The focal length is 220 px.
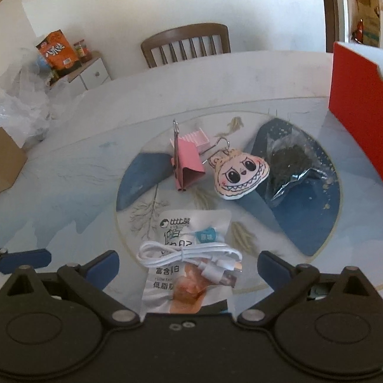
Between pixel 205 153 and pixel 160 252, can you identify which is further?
pixel 205 153

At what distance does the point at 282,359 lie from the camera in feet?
0.122

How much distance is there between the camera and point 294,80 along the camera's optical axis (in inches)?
13.49

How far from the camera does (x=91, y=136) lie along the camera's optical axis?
0.363m

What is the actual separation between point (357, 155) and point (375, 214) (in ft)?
0.279

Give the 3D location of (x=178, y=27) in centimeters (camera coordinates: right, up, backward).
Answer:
(-6.0, 84.3, -89.3)

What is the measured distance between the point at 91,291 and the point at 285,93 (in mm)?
371

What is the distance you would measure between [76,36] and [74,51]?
11.6cm

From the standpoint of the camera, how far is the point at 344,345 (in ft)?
0.116

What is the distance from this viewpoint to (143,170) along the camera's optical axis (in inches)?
10.42

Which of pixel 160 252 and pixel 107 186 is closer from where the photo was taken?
pixel 160 252

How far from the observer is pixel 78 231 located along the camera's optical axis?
227mm

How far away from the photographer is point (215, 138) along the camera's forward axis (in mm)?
273

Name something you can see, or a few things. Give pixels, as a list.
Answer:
- coiled white cable (190, 256)
- red box (376, 141)

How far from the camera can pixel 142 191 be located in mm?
242

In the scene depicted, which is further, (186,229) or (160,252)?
(186,229)

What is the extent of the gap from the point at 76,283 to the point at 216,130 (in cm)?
25.6

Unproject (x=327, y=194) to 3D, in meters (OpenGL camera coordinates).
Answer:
(0.132, -0.002, -0.184)
